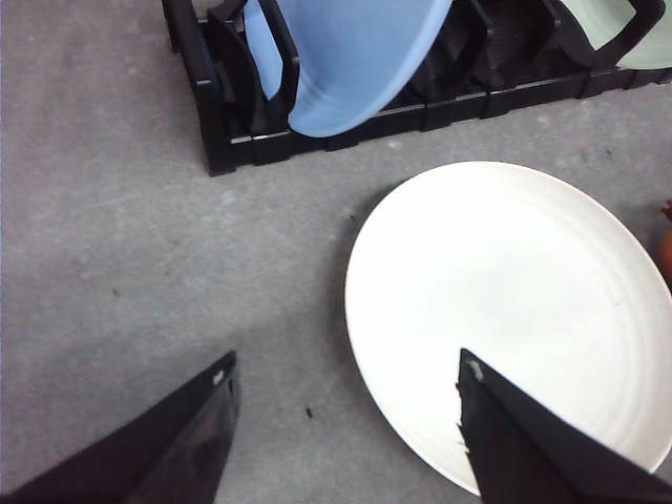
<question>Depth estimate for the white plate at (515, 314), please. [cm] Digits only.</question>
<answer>30.0</answer>
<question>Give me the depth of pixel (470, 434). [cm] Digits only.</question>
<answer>11.1</answer>
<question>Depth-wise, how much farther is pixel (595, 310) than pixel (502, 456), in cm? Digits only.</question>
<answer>21.5</answer>
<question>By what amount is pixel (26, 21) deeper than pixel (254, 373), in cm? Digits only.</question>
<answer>7.4</answer>
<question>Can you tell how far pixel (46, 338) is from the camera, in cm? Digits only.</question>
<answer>25.2</answer>
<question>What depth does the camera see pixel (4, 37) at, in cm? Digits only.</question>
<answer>32.8</answer>
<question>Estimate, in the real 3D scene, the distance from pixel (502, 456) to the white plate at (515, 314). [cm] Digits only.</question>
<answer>21.9</answer>
